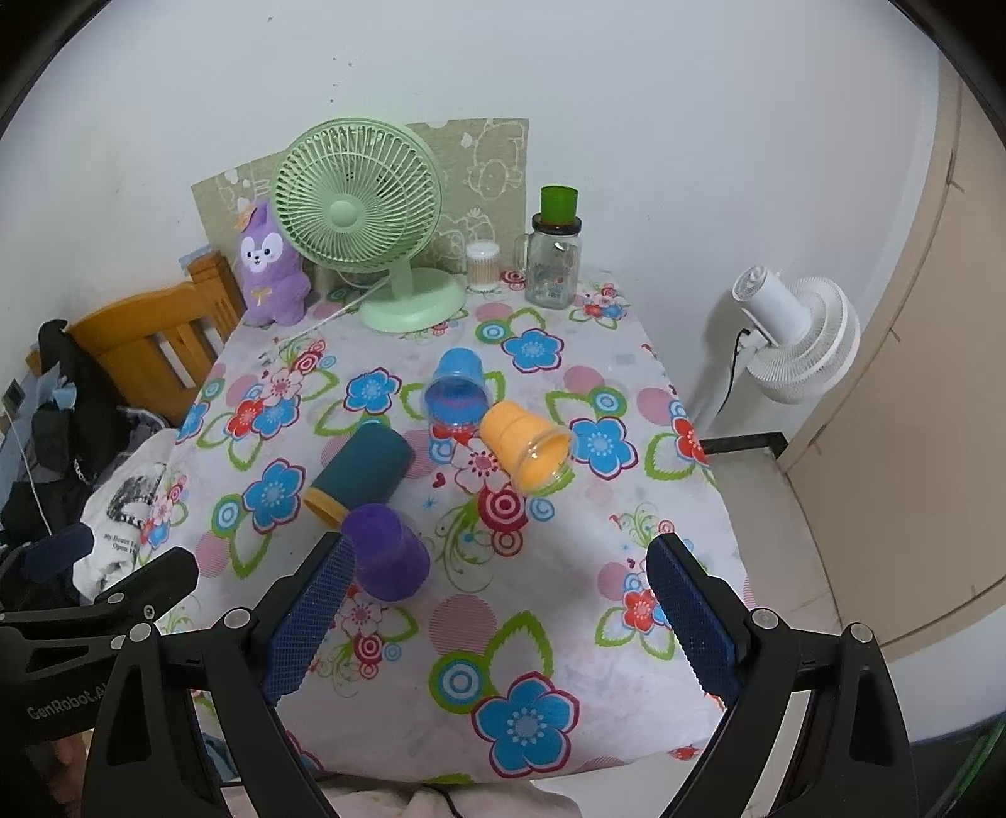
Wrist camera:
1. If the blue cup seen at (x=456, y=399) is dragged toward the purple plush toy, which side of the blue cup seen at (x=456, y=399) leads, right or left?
left
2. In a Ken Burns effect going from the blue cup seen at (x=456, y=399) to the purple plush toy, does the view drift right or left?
left
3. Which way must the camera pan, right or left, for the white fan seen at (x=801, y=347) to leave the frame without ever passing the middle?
left
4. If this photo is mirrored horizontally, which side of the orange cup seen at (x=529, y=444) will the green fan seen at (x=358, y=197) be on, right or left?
right
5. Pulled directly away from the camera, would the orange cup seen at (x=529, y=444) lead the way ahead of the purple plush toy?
no
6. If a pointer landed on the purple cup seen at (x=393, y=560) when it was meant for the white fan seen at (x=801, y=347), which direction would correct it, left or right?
right
